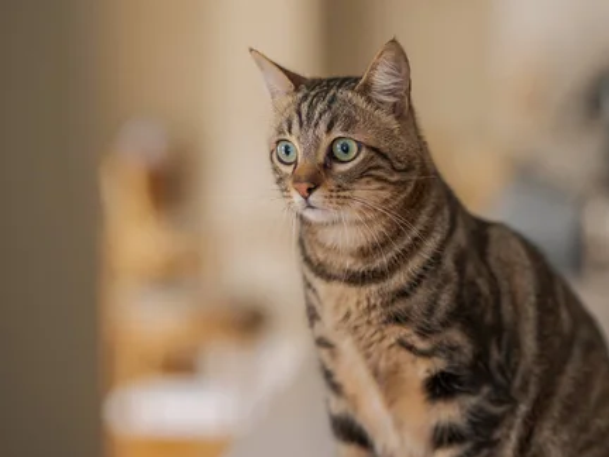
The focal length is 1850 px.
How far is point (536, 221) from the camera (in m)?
2.644
